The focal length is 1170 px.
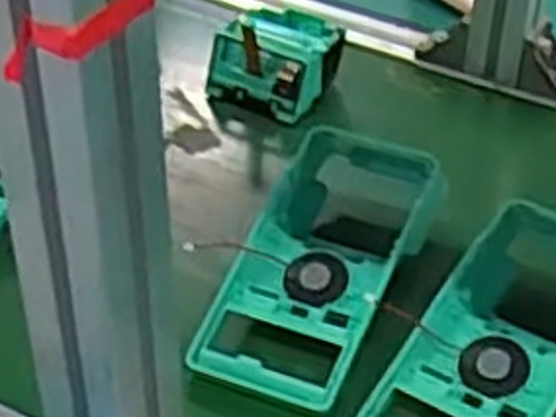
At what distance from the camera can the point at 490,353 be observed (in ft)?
1.890

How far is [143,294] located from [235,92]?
38.2cm

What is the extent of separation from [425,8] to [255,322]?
1.282 feet

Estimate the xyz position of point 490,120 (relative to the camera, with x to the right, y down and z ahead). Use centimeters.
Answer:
(14.8, -6.1, 81.5)

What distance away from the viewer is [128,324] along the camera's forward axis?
16.98 inches

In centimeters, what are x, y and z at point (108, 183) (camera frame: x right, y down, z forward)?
(-5.6, -0.8, 39.0)

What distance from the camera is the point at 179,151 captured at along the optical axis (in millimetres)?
736

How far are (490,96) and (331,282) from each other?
25.3 cm

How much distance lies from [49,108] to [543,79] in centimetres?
50.0

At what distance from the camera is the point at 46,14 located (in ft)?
1.135

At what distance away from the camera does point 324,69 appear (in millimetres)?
786

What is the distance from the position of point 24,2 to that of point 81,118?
39 millimetres

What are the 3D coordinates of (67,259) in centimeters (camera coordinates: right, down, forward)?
(-7.2, 1.8, 40.6)

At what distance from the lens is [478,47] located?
2.649 ft

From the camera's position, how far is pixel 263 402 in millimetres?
574

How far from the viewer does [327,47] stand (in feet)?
2.587

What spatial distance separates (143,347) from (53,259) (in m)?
0.058

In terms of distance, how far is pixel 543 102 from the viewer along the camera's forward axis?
0.800 metres
